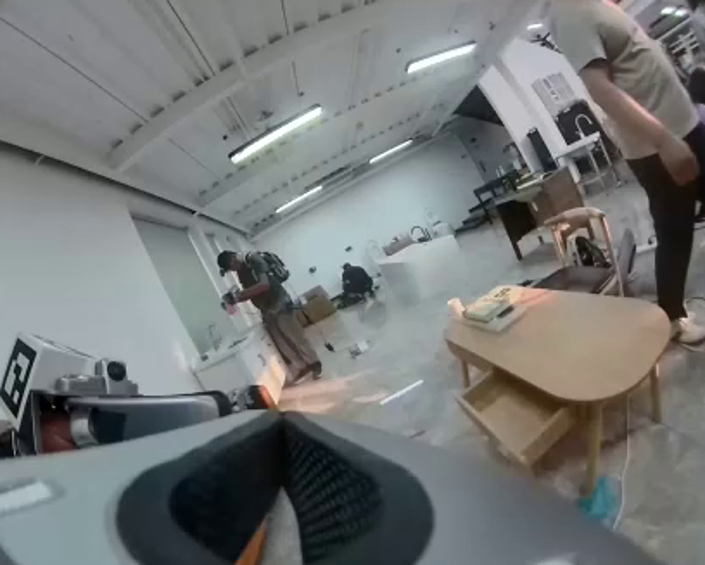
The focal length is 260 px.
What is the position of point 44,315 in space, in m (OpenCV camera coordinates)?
(-1.605, 0.187, 0.770)

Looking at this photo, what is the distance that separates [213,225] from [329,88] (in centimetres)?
286.5

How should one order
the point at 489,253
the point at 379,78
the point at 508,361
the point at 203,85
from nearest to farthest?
the point at 508,361
the point at 203,85
the point at 379,78
the point at 489,253

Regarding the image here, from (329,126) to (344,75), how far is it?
1050mm

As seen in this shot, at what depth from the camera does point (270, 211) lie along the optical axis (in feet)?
15.701

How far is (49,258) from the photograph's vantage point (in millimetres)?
903

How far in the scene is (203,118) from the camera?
208.9 cm

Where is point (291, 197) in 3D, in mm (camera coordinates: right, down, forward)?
(-1155, -1675, 4871)

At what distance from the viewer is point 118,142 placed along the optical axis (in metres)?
1.572

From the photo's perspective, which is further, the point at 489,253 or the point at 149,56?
the point at 489,253

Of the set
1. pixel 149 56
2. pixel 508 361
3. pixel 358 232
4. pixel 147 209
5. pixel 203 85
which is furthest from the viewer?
pixel 358 232

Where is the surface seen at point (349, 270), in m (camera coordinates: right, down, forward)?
(-0.045, -0.237, 5.183)

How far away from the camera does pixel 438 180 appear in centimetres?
532.5

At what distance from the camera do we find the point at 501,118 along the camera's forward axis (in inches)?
178.17

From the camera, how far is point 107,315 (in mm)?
1244

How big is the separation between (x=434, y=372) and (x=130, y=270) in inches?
100.78

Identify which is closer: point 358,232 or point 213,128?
point 213,128

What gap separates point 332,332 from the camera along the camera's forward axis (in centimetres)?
420.4

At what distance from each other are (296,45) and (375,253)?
3960 millimetres

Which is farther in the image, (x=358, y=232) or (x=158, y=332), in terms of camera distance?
(x=358, y=232)

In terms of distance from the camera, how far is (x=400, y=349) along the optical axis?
8.296 ft

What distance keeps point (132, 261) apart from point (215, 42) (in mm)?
1963

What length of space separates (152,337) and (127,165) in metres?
1.625
